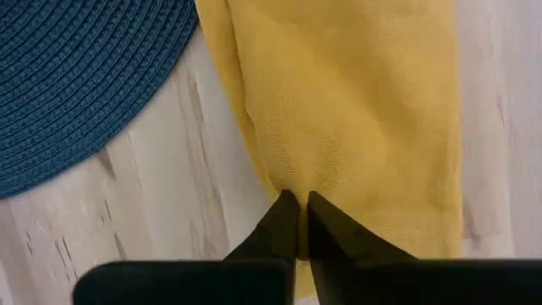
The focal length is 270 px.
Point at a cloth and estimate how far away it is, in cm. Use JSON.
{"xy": [335, 67], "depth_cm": 13.6}
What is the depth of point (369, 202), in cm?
14.0
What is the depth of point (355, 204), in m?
0.14
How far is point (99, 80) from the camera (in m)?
0.15
